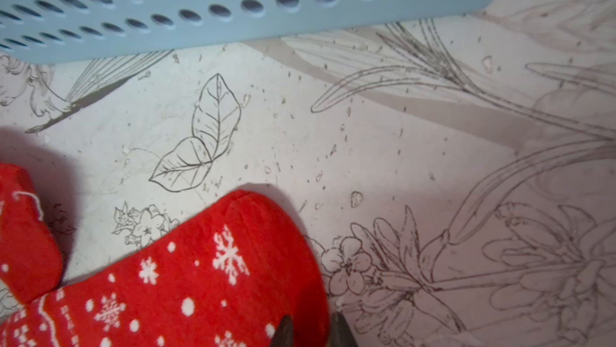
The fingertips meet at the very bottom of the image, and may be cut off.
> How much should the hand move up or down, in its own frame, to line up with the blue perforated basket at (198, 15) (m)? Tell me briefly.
Move 0.107 m up.
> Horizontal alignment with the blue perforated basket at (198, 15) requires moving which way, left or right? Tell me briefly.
It's left for the blue perforated basket at (198, 15).
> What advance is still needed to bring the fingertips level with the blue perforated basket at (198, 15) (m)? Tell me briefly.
Something like 0.064 m.
